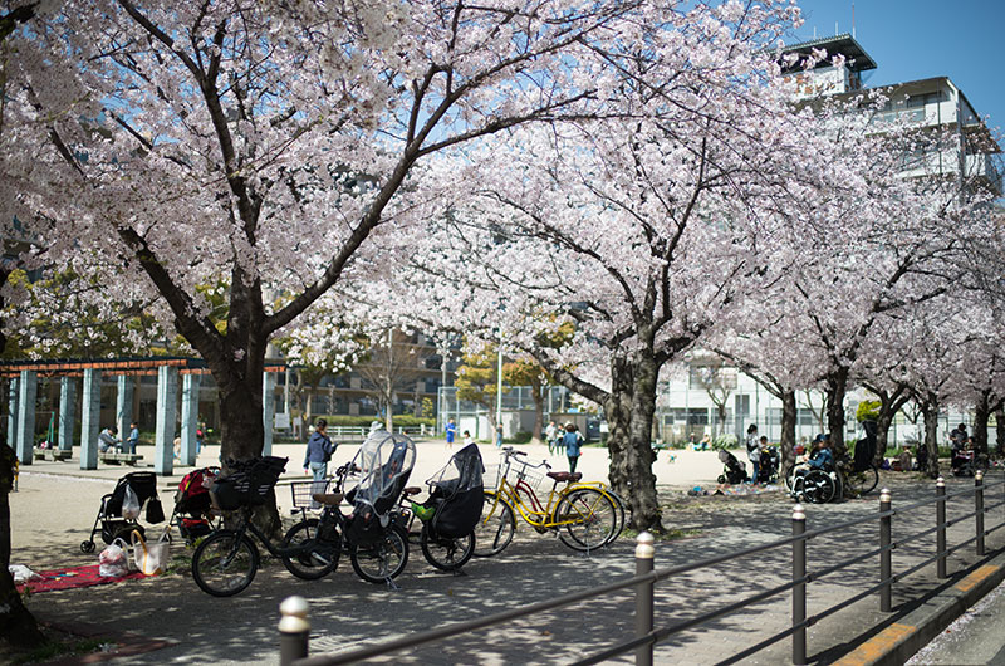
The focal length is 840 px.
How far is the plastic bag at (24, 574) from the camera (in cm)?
785.9
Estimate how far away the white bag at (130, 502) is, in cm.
944.5
